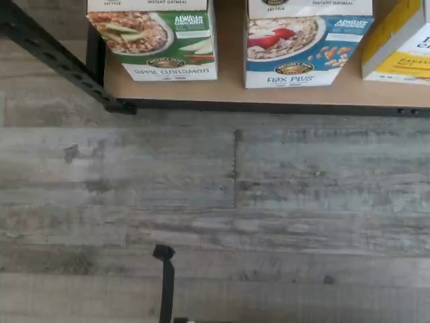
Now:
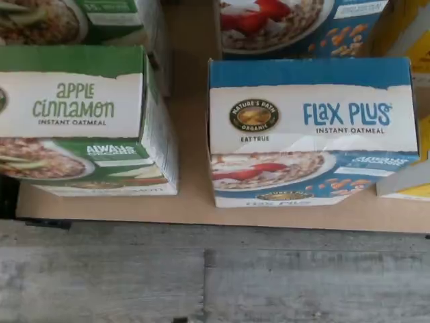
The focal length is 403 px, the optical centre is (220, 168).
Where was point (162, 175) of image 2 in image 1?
[212, 52]
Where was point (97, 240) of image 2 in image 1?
[155, 123]
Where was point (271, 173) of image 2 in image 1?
[285, 41]
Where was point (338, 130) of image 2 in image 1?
[325, 2]
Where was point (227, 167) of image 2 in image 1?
[258, 31]
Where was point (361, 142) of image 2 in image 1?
[339, 10]
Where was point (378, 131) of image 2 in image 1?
[349, 3]
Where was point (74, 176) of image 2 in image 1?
[157, 50]
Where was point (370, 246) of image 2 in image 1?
[358, 125]
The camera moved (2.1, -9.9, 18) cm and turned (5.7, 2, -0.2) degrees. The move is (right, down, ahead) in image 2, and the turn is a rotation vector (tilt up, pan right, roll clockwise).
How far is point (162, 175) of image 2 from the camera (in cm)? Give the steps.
Match in image 1: (212, 52)
Lens distortion: small
Without the rotation = (212, 52) rotated by (-5.7, -2, 0.2) degrees = (199, 94)
Disparity in y = 94 − 175 = -81 px
Pixels from centre = 94 − 168 = -74 px
Depth = (focal length × move down − pixels from centre × move ahead) ÷ disparity = (403 × (-9.9) − (-74) × 18) ÷ (-81) = (-3989.7 − (-1332)) ÷ (-81) = -2657.7 ÷ (-81) = 32.8 cm
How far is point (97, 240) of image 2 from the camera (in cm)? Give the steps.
Match in image 1: (155, 123)
Lens distortion: small
Without the rotation = (155, 123) rotated by (-5.7, -2, 0.2) degrees = (141, 163)
Disparity in y = 163 − 240 = -77 px
Pixels from centre = 163 − 168 = -5 px
Depth = (focal length × move down − pixels from centre × move ahead) ÷ disparity = (403 × (-9.9) − (-5) × 18) ÷ (-77) = (-3989.7 − (-90)) ÷ (-77) = -3899.7 ÷ (-77) = 50.6 cm
